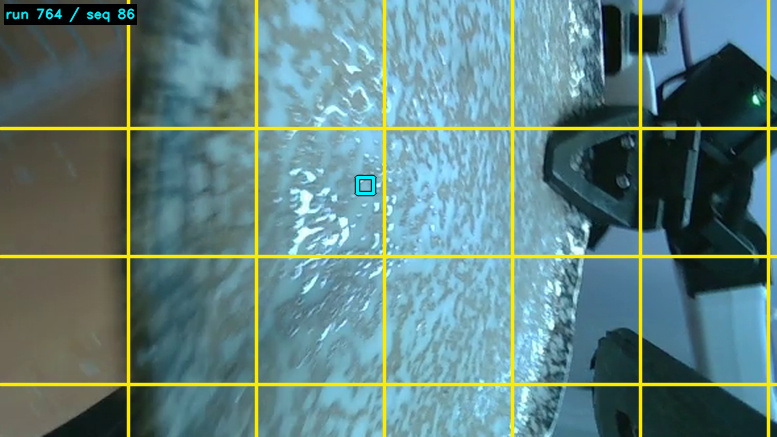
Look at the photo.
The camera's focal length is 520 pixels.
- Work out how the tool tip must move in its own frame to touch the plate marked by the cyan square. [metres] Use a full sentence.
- Expressed in the hand's own frame, the displacement to the plate marked by the cyan square is 0.012m left, 0.023m up and 0.027m forward.
